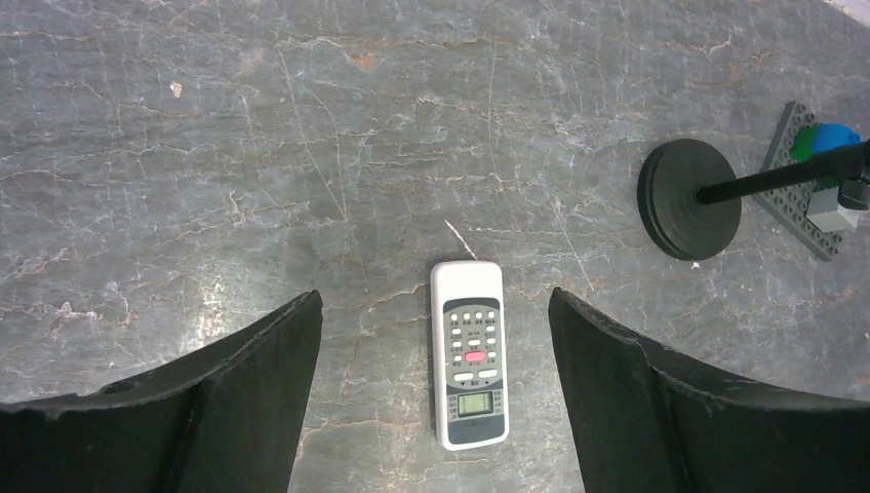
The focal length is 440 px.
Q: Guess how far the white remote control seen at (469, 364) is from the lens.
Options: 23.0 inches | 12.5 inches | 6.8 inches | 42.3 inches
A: 12.5 inches
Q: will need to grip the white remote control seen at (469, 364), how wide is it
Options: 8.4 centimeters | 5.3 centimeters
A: 5.3 centimeters
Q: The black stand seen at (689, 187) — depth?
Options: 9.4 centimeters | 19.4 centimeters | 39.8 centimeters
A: 39.8 centimeters
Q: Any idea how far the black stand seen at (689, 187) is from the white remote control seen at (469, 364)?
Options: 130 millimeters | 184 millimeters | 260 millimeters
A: 260 millimeters
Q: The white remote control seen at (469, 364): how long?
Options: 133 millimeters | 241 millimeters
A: 133 millimeters
